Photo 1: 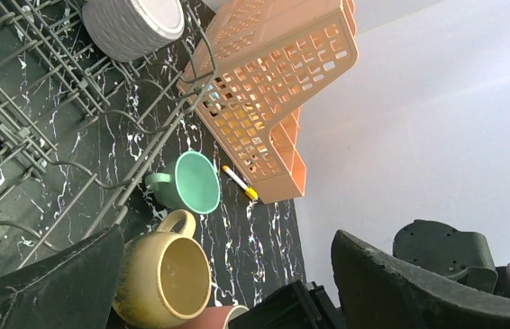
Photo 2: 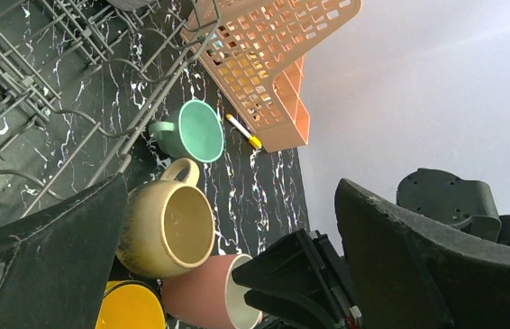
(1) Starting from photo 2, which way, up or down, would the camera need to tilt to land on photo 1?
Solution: up
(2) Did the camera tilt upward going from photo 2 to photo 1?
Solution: yes
